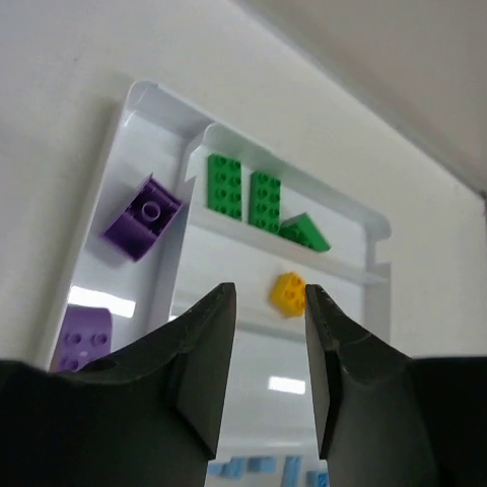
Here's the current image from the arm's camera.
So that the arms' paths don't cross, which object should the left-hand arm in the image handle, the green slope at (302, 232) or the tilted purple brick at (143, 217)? the tilted purple brick
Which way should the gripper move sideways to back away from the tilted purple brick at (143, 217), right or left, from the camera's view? right
